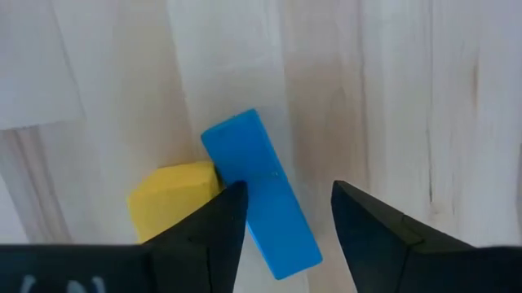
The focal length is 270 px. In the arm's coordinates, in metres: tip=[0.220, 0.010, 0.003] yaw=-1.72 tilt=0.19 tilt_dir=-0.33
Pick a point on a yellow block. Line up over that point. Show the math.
Yellow block: pixel (172, 207)
Where the gripper would land: (290, 193)
Offset right in the picture ≈ -0.044 m
Offset up in the picture ≈ 0.001 m
Picture right, in the arm's axes = (cos(yaw), sin(yaw)) = (cos(-1.72), sin(-1.72)) = (-0.149, -0.989)
Picture up, in the arm's axes = (-sin(yaw), cos(yaw)) = (0.989, -0.149)
Move = offset right × picture right + offset up × picture up = -0.044 × (-0.149, -0.989) + 0.001 × (0.989, -0.149) = (0.008, 0.043) m
New position = tip + move = (0.220, 0.010) + (0.008, 0.043) = (0.228, 0.053) m
Distance to move = √(0.008² + 0.043²) = 0.044 m
Lined up to begin with (within 0.02 m)? 0.044 ≥ 0.02, so no
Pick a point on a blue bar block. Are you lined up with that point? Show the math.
Blue bar block: pixel (259, 193)
Where the gripper would land: (290, 193)
Offset right in the picture ≈ -0.012 m
Offset up in the picture ≈ 0.001 m
Picture right, in the arm's axes = (cos(yaw), sin(yaw)) = (cos(-1.72), sin(-1.72)) = (-0.149, -0.989)
Picture up, in the arm's axes = (-sin(yaw), cos(yaw)) = (0.989, -0.149)
Move = offset right × picture right + offset up × picture up = -0.012 × (-0.149, -0.989) + 0.001 × (0.989, -0.149) = (0.003, 0.012) m
New position = tip + move = (0.220, 0.010) + (0.003, 0.012) = (0.223, 0.022) m
Distance to move = √(0.003² + 0.012²) = 0.012 m
Lined up (within 0.02 m)? 0.012 < 0.02, so yes
